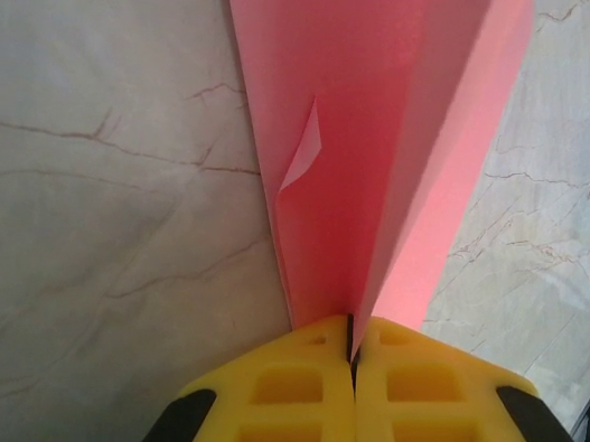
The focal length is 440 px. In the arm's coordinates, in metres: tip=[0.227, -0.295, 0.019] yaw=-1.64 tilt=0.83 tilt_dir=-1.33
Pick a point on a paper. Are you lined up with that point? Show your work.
Paper: pixel (382, 16)
Where the gripper would land if lowered straight down: (340, 333)
Gap right in the picture: about 0.009 m
Gap up in the picture: about 0.067 m
Picture right, in the arm's axes = (cos(yaw), sin(yaw)) = (cos(-1.64), sin(-1.64)) = (-0.069, -0.998)
Picture up, in the arm's axes = (-sin(yaw), cos(yaw)) = (0.998, -0.069)
Move = gap right * picture right + gap up * picture up = 0.009 * (-0.069, -0.998) + 0.067 * (0.998, -0.069) = (0.066, -0.014) m
Goal = tip + move = (0.227, -0.295) + (0.066, -0.014) = (0.293, -0.309) m
Distance to move = sqrt(0.066^2 + (-0.014)^2) = 0.067 m
Lined up (within 0.02 m)? 0.067 >= 0.02, so no
